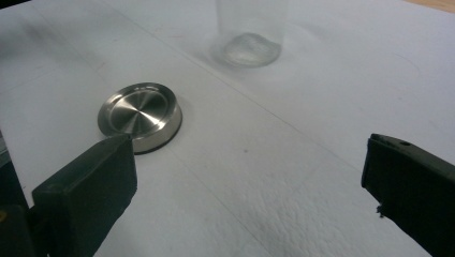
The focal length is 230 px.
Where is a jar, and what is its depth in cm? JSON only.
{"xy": [252, 32], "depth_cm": 24.5}
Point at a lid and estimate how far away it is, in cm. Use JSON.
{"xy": [140, 114], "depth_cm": 20.7}
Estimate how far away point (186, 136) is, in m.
0.21
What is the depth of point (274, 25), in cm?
24.3
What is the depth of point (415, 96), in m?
0.22
